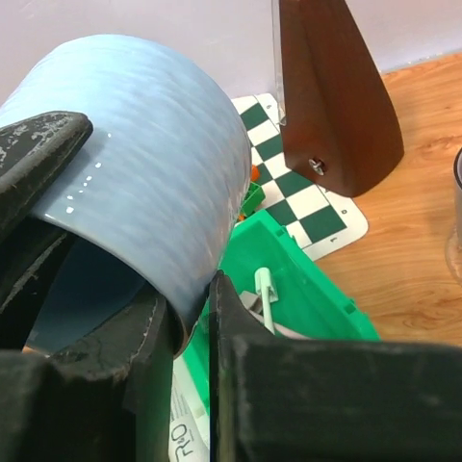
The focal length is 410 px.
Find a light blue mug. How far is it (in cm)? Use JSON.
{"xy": [146, 192], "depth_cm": 11.1}
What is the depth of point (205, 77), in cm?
14.0
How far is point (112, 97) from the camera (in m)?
0.119
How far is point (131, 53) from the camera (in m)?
0.131
